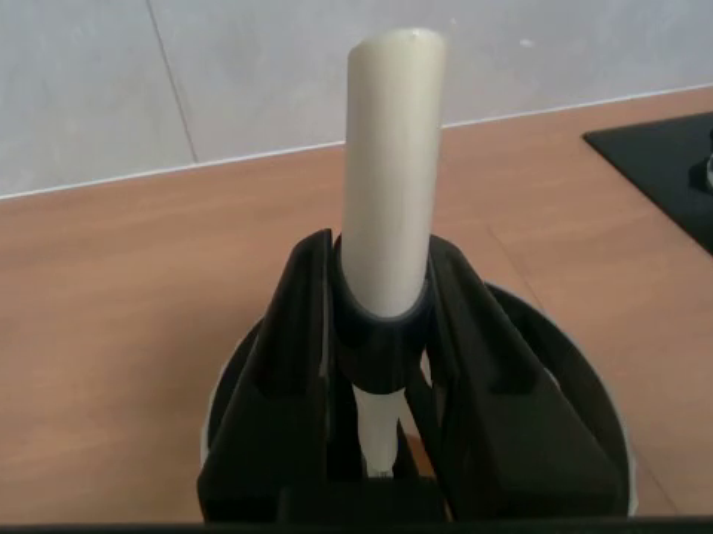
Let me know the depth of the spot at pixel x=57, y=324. 41.9 cm.
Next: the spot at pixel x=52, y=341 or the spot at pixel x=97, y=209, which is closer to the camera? The spot at pixel x=52, y=341.
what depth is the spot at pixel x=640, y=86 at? 72.5 cm.
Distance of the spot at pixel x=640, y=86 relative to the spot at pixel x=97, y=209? 76.4 cm.
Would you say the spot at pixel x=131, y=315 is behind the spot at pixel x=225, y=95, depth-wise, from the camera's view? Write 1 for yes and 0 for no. 0
